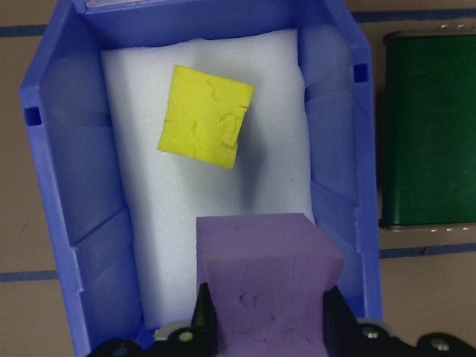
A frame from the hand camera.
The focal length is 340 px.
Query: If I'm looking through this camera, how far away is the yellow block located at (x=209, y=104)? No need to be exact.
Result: 24 centimetres.
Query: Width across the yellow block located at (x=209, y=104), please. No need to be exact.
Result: 5 centimetres.
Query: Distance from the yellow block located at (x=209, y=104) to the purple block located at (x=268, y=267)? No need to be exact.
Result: 14 centimetres.
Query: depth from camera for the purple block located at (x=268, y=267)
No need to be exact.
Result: 14 centimetres.
